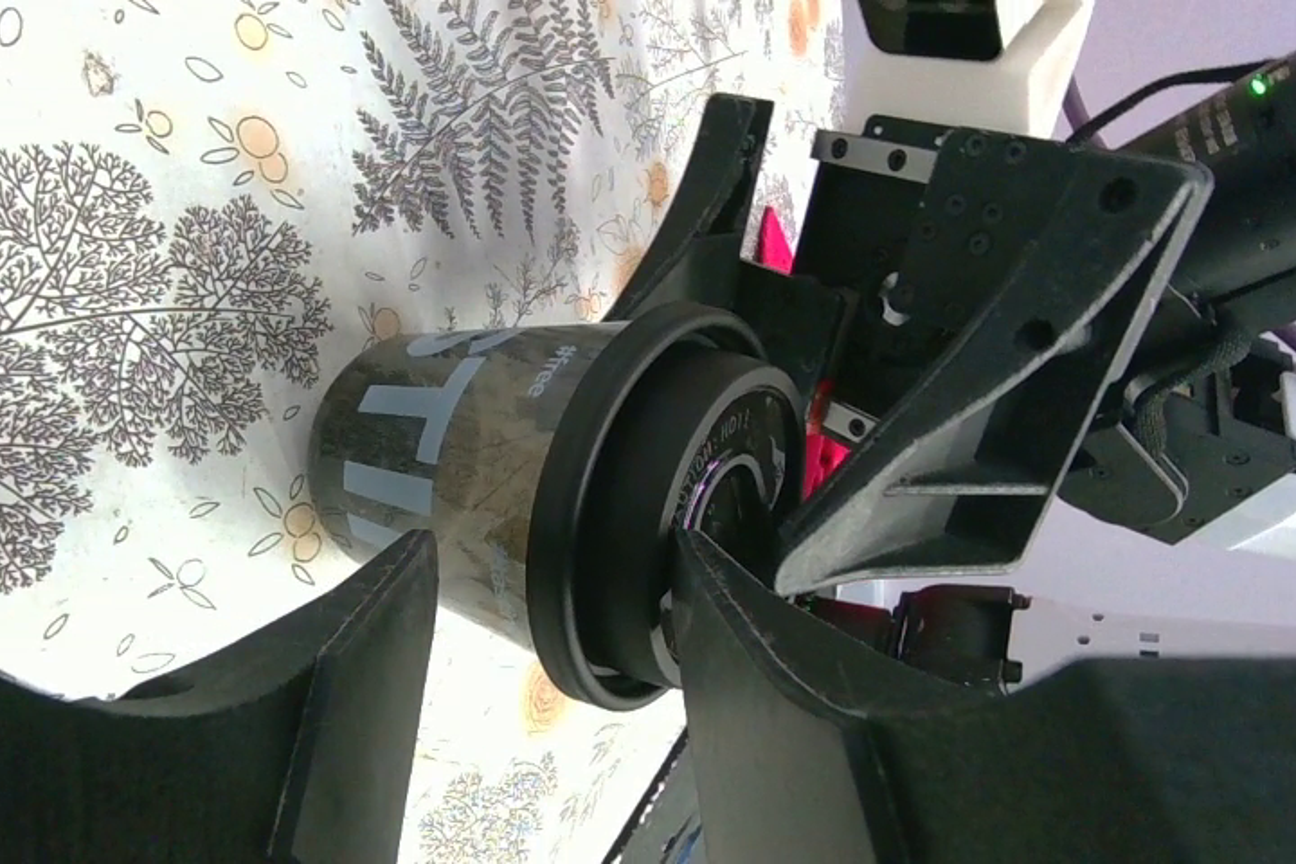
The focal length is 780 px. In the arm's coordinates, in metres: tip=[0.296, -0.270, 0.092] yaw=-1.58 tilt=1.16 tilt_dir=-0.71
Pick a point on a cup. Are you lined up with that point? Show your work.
Cup: at (465, 452)
Going straight down, the gripper lands at: (553, 537)
Gap right in the image: about 0.003 m
Gap up in the image: about 0.015 m
Image right, in the arm's axes = (cos(yaw), sin(yaw)) = (cos(-1.58), sin(-1.58)) = (-0.009, -1.000)
Image up, in the arm's axes = (-sin(yaw), cos(yaw)) = (1.000, -0.009)
Move = gap right * image right + gap up * image up = 0.003 * (-0.009, -1.000) + 0.015 * (1.000, -0.009) = (0.015, -0.003) m
New position = tip + move = (0.296, -0.270) + (0.015, -0.003) = (0.311, -0.273) m
Length of the move = sqrt(0.015^2 + (-0.003)^2) = 0.015 m
Lined up (within 0.02 m)? 0.015 < 0.02, so yes
